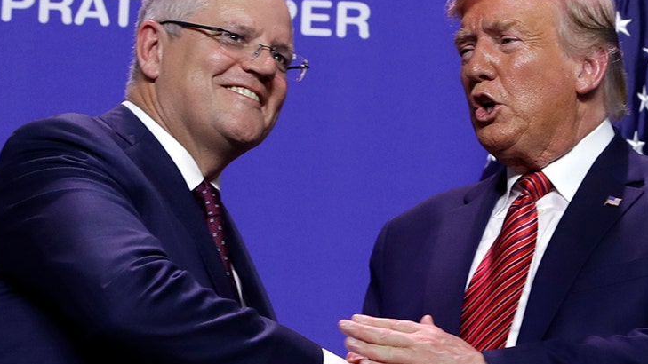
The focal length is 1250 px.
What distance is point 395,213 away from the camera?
13.3 ft

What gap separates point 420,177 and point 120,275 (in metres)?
2.11

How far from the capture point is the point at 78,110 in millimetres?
4021

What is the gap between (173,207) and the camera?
2.47 m

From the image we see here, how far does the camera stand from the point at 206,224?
2.55 m

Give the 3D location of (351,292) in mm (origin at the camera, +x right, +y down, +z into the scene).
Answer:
(88, 355, 4029)

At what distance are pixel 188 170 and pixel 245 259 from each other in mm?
234

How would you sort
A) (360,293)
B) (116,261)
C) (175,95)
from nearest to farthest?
(116,261) < (175,95) < (360,293)

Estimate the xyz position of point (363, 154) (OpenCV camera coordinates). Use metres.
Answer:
(0.13, -0.09, 4.09)

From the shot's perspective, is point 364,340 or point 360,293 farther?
point 360,293

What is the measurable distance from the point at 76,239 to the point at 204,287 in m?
0.24

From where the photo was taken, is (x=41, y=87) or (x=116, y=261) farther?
(x=41, y=87)

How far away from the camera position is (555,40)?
2.79 metres

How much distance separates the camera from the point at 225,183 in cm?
404

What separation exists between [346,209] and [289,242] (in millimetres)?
213

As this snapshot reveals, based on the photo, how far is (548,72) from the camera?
2.77 metres

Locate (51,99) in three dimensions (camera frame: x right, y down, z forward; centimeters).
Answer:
(-89, -27, 404)

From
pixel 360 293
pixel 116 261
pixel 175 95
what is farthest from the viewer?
pixel 360 293

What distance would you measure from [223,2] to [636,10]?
5.89 ft

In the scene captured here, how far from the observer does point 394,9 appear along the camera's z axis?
13.6 feet

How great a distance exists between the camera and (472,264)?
2.72 m

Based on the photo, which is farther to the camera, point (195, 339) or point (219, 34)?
point (219, 34)

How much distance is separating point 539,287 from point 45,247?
95 centimetres
